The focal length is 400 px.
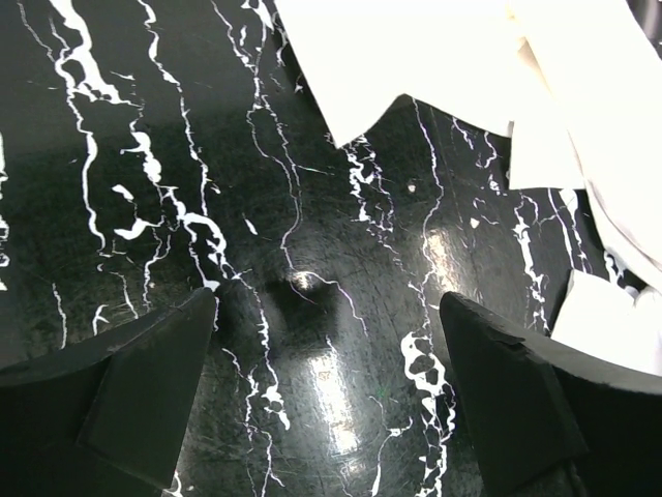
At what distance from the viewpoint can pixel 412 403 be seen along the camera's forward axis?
0.246 meters

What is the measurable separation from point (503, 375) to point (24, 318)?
0.219m

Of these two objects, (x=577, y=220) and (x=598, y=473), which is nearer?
(x=598, y=473)

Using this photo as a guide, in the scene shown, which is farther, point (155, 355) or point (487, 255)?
point (487, 255)

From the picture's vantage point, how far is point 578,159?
27.4 centimetres

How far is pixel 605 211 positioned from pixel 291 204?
0.710 feet

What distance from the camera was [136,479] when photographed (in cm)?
9.3

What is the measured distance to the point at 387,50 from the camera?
0.829 ft

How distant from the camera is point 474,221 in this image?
26.3 cm

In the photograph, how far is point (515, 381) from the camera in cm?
9.0

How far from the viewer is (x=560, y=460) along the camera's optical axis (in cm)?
7.3

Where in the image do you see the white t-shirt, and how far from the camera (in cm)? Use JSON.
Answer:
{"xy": [414, 62], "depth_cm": 25.7}

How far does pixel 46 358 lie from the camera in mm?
83

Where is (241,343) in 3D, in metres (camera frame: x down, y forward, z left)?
(0.050, 0.223, 0.050)

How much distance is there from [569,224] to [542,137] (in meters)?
0.064

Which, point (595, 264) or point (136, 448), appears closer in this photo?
point (136, 448)

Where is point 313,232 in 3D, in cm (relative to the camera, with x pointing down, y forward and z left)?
(-1.2, 23.6, 1.1)

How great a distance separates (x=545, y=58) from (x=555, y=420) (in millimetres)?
270
